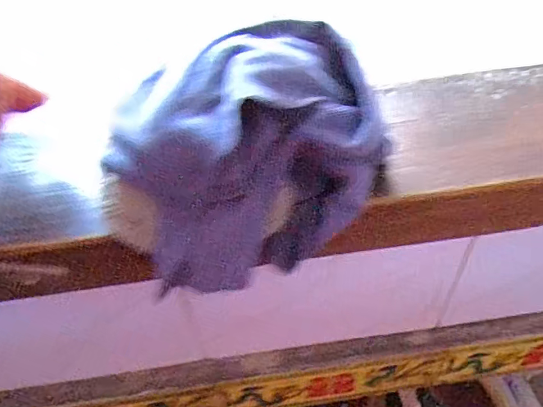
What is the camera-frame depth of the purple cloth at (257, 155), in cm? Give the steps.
Edge pixels: (111, 225), (374, 94)
Real span parallel to the image plane ≈ 14.4 cm
Span in pixels = √((374 - 111)² + (225 - 94)²) = 294 px
Focal length ≈ 450 px
Distance = focal length × real span / span in pixels = 450 × 14.4 / 294 = 22.0 cm
